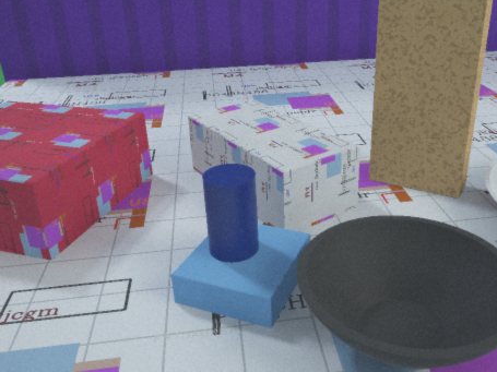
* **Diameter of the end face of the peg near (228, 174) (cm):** 2.8
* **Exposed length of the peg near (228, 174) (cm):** 4.7
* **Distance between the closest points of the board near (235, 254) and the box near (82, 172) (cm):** 9.2
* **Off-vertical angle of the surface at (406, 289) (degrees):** 47
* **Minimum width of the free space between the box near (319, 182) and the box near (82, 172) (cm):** 3.3
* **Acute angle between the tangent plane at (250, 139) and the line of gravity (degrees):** 90
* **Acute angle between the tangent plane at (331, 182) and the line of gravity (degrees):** 0
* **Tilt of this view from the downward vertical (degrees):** 62
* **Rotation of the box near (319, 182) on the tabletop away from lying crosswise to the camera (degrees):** 58
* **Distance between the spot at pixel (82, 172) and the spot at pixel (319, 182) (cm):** 15.5
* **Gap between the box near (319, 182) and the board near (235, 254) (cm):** 1.7
